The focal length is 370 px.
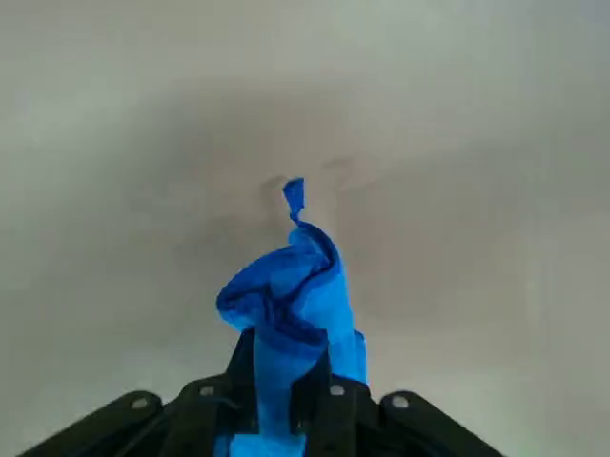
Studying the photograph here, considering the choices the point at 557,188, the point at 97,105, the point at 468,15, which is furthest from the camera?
the point at 557,188

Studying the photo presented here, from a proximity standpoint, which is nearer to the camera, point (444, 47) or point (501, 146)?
point (444, 47)

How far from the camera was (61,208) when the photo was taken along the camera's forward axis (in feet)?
0.89

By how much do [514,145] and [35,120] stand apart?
32.6cm

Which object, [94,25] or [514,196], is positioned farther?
[514,196]

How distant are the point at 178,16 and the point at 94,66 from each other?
6.3 cm

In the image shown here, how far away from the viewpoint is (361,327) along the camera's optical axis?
319mm

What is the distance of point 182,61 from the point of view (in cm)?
23.0

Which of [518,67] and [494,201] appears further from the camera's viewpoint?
[494,201]

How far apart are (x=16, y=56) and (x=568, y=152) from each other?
14.52 inches

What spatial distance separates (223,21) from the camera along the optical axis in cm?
22.1

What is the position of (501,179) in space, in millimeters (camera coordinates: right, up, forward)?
(139, 38, 263)

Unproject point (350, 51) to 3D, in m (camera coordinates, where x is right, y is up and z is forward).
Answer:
(0.026, 0.112, 0.228)

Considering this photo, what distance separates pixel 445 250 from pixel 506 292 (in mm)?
70

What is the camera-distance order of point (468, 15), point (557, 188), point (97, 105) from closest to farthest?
1. point (468, 15)
2. point (97, 105)
3. point (557, 188)

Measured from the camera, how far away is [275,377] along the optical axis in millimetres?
111

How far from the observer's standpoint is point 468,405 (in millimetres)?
364

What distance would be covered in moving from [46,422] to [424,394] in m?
0.38

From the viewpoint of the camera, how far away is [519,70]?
232 mm

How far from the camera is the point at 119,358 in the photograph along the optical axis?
0.34 metres

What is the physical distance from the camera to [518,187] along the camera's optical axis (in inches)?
10.45

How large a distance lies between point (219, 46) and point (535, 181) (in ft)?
0.77

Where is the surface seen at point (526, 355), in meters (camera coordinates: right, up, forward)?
(0.201, -0.113, 0.336)
